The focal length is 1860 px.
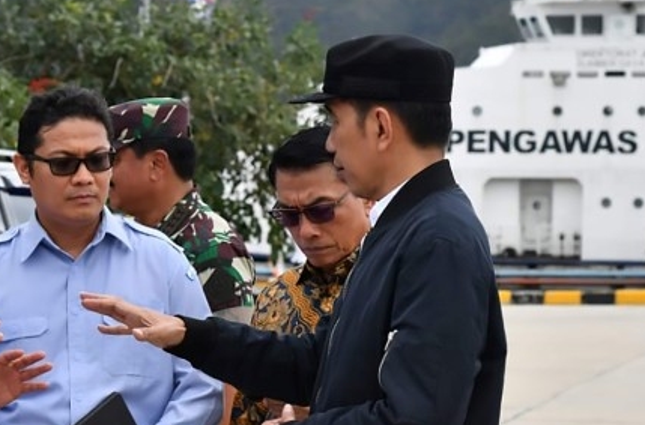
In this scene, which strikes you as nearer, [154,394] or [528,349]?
[154,394]

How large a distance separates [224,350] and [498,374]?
0.62m

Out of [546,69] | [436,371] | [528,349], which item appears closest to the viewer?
[436,371]

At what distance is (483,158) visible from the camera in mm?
43593

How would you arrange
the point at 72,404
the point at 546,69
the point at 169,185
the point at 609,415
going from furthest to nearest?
the point at 546,69 → the point at 609,415 → the point at 169,185 → the point at 72,404

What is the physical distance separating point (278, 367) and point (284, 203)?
0.71 m

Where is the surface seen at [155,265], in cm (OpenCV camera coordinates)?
(-37, 12, 415)

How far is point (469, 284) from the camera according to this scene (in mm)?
3212

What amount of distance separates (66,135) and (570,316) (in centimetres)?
2184

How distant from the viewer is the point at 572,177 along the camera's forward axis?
43.2 metres

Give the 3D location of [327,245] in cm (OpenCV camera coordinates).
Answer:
(1, 8, 432)

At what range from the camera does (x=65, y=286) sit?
4.09 meters

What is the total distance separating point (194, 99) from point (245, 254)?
54.8ft

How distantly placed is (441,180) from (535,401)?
11.1 meters

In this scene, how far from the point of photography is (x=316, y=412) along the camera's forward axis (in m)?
3.43

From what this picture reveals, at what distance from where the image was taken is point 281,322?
171 inches

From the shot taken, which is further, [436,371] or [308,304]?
[308,304]

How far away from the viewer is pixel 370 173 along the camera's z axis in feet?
11.2

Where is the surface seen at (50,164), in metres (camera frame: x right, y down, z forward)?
(-0.60, -0.11, 4.11)

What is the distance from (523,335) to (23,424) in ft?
58.4

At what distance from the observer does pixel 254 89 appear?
22.4 metres

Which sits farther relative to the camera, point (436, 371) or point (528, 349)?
point (528, 349)

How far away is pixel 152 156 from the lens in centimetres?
476
